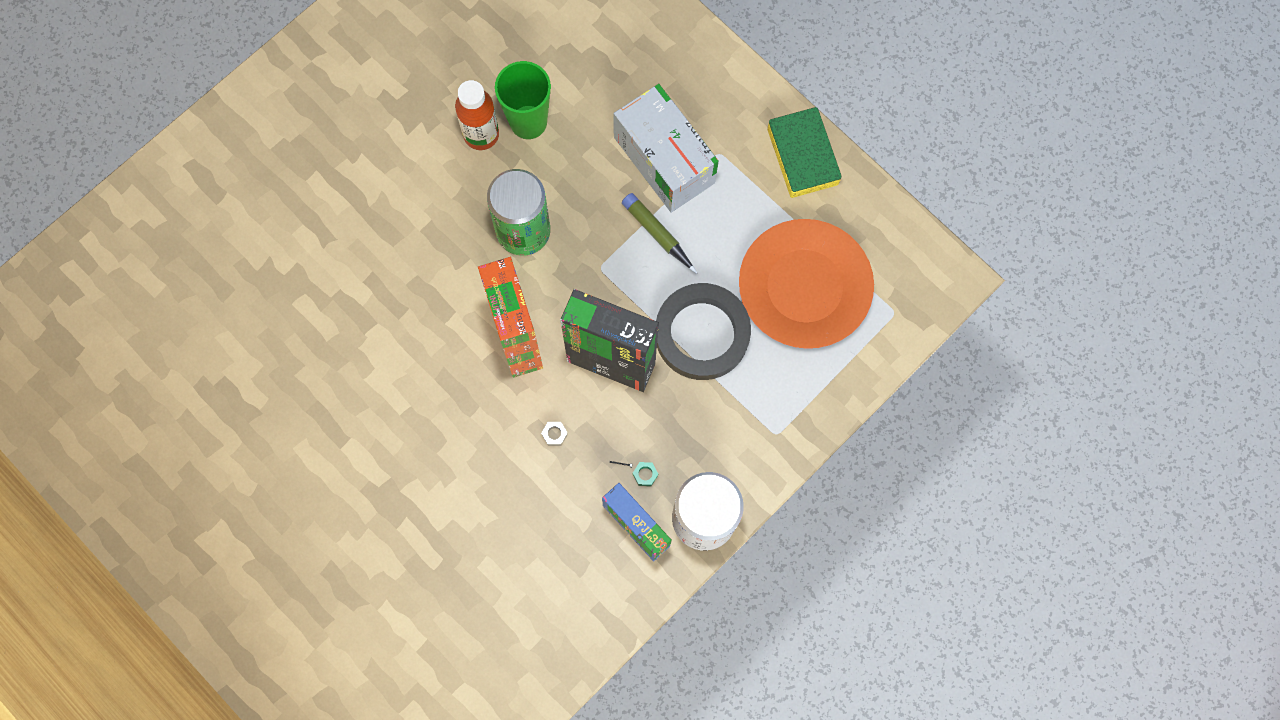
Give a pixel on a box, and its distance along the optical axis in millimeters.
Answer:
(636, 522), 1533 millimeters

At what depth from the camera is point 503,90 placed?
5.418ft

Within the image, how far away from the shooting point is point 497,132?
5.571 ft

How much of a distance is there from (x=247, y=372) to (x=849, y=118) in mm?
1306

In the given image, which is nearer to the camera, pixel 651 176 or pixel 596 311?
pixel 596 311

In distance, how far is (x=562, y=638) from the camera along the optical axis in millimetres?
1569

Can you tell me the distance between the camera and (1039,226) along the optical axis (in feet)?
8.147

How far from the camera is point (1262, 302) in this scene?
8.050ft

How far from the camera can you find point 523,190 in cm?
156.8

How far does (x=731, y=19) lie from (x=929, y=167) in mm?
456

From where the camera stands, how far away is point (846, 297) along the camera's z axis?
1659 millimetres

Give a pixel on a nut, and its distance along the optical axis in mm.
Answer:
(549,428), 1616 mm

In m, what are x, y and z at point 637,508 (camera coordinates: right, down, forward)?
(-0.003, 0.164, 1.537)

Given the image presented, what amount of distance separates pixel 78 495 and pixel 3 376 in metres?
0.173

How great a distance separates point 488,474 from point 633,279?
28.9cm

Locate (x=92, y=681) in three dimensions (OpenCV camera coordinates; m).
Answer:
(-0.473, 0.278, 1.205)

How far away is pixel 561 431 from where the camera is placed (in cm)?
161.2

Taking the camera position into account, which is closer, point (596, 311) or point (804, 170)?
point (596, 311)

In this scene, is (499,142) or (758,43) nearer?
(499,142)
